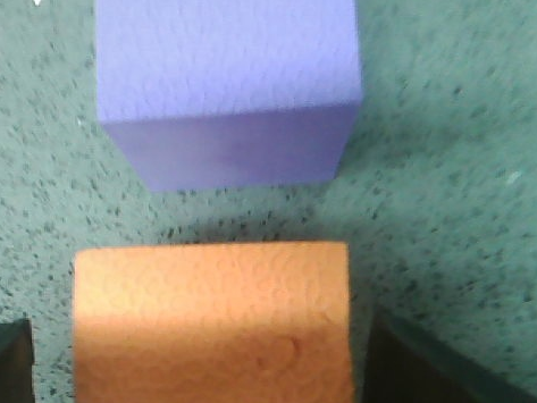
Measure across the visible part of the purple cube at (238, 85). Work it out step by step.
True size ~ 6.0 cm
Edge pixels: (98, 85), (360, 85)
Size in pixels = 360 - 98 = 262 px
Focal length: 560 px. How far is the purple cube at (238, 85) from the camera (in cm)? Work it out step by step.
Distance = focal length * true size / size in pixels = 560 * 6.0 / 262 = 12.8 cm
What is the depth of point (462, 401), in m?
0.09
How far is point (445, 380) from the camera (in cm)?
9.1
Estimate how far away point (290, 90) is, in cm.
12.6
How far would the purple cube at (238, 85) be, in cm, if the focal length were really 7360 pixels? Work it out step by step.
Distance = focal length * true size / size in pixels = 7360 * 6.0 / 262 = 168.5 cm
